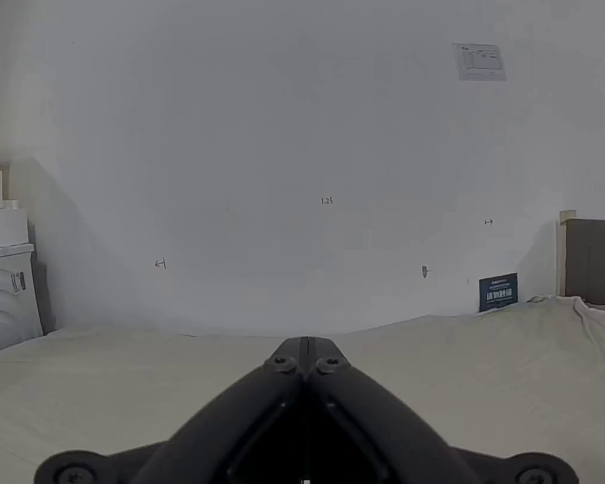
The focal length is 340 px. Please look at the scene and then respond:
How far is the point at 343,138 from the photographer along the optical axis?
3.760 ft

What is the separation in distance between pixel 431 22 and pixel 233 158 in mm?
959

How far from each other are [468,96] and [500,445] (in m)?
1.162

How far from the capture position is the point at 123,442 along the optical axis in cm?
53.1

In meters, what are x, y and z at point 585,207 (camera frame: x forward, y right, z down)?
(1.115, 1.226, -0.102)

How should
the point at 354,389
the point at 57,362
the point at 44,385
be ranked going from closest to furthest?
the point at 354,389 → the point at 44,385 → the point at 57,362

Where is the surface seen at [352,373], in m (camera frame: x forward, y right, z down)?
(0.091, 0.014, 0.038)

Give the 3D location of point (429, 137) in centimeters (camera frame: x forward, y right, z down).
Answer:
(113.1, 46.9, -37.4)

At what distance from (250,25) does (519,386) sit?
4.755 feet

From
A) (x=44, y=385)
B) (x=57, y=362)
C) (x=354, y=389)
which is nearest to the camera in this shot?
(x=354, y=389)

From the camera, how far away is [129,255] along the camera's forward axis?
1226 millimetres

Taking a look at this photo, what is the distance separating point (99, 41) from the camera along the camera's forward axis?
1.146m

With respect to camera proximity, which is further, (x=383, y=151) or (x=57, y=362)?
(x=383, y=151)

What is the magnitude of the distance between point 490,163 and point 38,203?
6.372 ft

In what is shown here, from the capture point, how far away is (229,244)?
3.938 ft

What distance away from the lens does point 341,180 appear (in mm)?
1160

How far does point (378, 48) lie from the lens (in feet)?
3.623

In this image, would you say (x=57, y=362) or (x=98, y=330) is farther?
(x=98, y=330)

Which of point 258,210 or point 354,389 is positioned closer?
point 354,389

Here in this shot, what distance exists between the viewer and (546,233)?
44.90 inches

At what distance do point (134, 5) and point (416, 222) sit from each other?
1.522m

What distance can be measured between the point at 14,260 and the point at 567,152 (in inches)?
91.11

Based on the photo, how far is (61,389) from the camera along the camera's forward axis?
0.678 m
